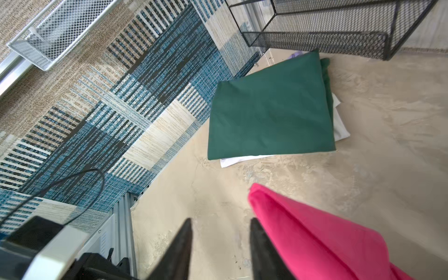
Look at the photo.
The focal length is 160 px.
gripper lateral delta to the white t-shirts @ (340,128) - Right by 22cm.
gripper tip distance to the dark green t-shirt @ (269,109) - 28cm.
